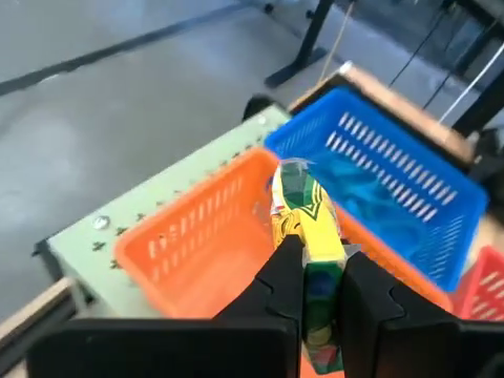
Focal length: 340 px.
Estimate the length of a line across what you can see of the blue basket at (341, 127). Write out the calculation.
Actual size ≈ 15.3 cm
Edges: (303, 111), (469, 244)
Size in pixels = √((469 - 303)² + (244 - 111)²) = 213 px
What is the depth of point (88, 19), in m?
1.935
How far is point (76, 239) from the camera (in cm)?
20.9
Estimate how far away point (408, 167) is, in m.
0.295
